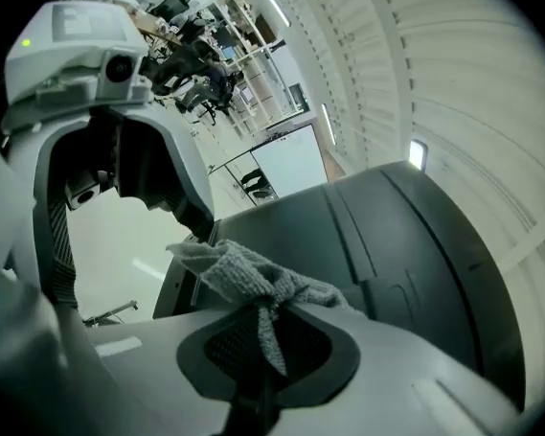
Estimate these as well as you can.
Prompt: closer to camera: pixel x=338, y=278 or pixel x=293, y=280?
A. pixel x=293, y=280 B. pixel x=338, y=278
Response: A.

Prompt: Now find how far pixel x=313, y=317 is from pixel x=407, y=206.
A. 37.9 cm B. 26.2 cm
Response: B.

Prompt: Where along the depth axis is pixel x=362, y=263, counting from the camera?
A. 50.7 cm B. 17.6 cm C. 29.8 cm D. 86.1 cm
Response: B.

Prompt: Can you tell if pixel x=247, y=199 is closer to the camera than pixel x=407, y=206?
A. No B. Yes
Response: A.

